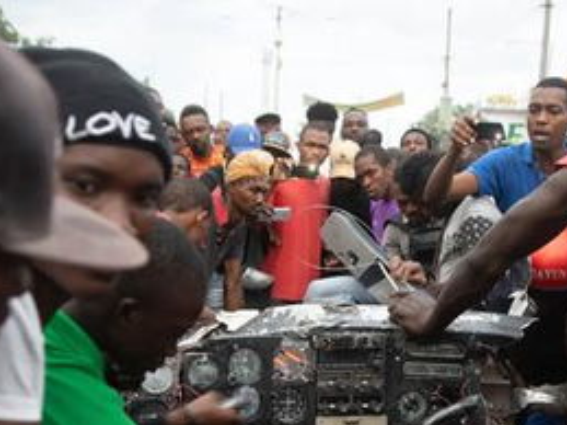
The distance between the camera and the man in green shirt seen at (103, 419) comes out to 186 centimetres.
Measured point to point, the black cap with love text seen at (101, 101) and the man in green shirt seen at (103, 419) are 49 centimetres apart.
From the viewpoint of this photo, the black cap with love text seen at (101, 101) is 192 centimetres away.
